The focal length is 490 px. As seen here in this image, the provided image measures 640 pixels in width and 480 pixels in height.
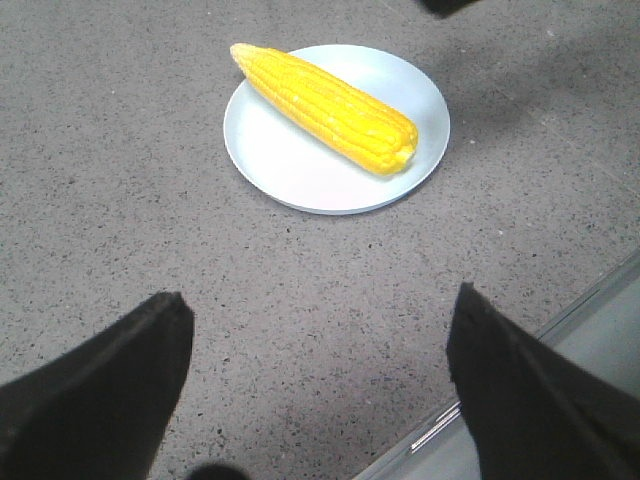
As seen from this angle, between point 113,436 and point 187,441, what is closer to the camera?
point 113,436

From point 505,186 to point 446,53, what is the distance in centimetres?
16.2

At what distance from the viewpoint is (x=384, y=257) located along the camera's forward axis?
1.146 feet

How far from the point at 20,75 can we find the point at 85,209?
0.621 ft

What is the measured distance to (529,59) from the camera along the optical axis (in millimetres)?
462

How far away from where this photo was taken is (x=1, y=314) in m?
0.334

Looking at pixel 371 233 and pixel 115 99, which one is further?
pixel 115 99

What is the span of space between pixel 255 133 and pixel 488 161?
192 mm

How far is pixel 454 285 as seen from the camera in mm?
337

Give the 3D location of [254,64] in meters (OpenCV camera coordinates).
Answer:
(-0.054, -0.125, 0.402)

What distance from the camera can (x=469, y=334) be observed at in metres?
0.106

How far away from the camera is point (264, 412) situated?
0.294m

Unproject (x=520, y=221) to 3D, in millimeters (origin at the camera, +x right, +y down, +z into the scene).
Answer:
(147, 3, 363)

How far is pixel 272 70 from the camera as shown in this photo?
0.392 m

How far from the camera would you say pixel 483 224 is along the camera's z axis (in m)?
0.363

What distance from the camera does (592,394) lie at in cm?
7.5

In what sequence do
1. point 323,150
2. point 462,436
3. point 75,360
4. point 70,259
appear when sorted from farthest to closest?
point 323,150 > point 70,259 > point 462,436 > point 75,360

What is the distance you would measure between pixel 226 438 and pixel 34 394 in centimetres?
24.0

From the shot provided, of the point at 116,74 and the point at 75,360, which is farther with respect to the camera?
the point at 116,74

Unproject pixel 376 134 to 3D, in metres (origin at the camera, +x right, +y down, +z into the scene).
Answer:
(0.040, -0.060, 0.356)

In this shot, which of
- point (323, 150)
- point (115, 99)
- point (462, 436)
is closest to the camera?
point (462, 436)

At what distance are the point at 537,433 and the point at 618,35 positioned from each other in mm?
516

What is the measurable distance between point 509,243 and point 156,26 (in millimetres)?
403
